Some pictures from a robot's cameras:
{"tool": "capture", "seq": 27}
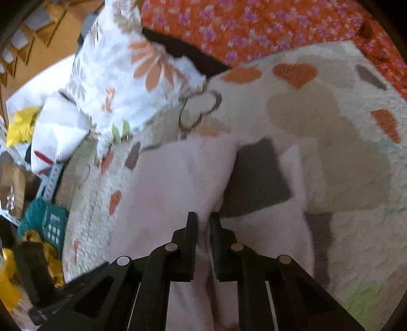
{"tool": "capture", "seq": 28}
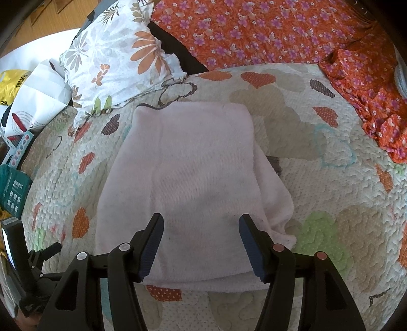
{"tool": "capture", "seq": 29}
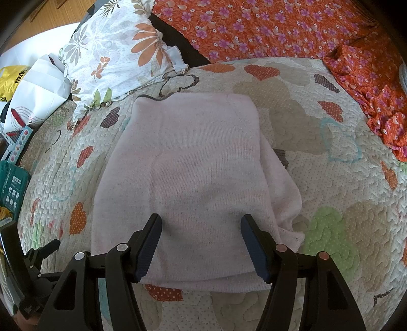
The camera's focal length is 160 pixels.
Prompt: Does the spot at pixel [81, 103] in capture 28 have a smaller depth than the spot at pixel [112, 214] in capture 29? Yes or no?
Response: no

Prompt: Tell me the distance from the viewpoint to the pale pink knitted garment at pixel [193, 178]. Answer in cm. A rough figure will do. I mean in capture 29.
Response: 14

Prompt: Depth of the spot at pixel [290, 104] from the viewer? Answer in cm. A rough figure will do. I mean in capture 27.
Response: 18

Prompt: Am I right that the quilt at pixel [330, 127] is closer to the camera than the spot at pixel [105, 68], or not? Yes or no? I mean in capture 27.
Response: yes

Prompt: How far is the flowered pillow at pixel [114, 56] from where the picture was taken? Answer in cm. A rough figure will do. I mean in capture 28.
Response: 29

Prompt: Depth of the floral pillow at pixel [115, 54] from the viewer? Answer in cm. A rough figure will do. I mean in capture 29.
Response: 28

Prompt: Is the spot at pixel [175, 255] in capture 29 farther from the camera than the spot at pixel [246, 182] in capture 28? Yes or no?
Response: no

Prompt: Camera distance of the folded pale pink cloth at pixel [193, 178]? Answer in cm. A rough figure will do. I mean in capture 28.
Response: 16

